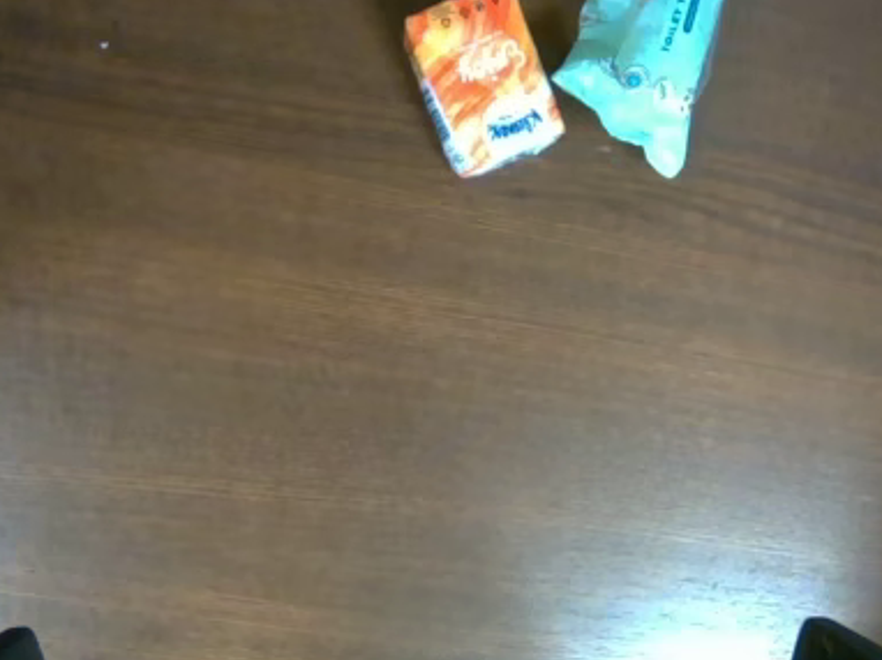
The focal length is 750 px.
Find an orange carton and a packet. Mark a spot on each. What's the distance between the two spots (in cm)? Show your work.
Orange carton: at (472, 49), depth ≈ 34.0 cm
Packet: at (636, 72), depth ≈ 33.6 cm
Gap in the image plane ≈ 7.5 cm
Depth gap = 34.0 − 33.6 = 0.4 cm
Distance = √(gap in the image plane² + depth gap²) = √(7.5² + 0.4²) = 7.5 cm
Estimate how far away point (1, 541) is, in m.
0.36
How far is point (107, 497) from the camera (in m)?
0.37
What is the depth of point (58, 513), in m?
0.36
